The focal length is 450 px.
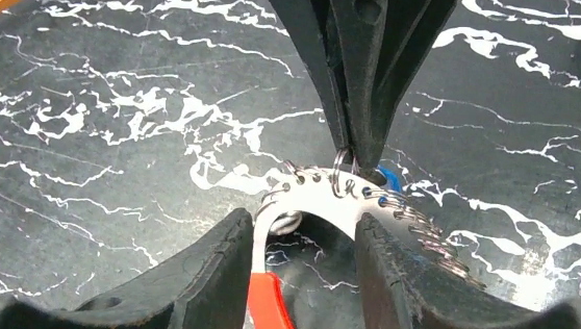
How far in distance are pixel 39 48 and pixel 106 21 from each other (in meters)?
0.056

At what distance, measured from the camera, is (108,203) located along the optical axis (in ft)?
0.886

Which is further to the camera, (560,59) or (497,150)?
(560,59)

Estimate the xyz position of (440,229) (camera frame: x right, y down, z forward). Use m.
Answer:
(0.078, 0.034, 0.229)

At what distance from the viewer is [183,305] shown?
0.236 ft

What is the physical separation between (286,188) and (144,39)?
0.702 feet

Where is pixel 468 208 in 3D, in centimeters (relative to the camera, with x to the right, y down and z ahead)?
(9.3, 2.3, 23.2)

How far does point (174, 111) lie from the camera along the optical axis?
0.302 metres

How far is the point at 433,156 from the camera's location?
0.826 feet

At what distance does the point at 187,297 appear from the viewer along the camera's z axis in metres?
0.077

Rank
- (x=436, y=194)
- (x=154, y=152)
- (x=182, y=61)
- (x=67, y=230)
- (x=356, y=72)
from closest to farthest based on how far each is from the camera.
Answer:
(x=356, y=72)
(x=436, y=194)
(x=67, y=230)
(x=154, y=152)
(x=182, y=61)

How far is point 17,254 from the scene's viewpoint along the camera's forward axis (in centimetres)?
26.2

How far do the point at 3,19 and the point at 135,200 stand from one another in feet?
0.801

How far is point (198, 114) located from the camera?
297 mm

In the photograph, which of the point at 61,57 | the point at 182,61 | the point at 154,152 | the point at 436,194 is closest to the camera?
the point at 436,194

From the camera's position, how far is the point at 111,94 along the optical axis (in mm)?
320

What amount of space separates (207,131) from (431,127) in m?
0.138

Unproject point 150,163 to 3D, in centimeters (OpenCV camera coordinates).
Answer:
(-8.6, 0.0, 28.1)

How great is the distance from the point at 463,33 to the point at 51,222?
0.287 metres

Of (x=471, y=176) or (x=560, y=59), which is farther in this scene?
(x=560, y=59)

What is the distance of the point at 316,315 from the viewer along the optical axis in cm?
21.6

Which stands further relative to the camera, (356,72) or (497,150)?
(497,150)
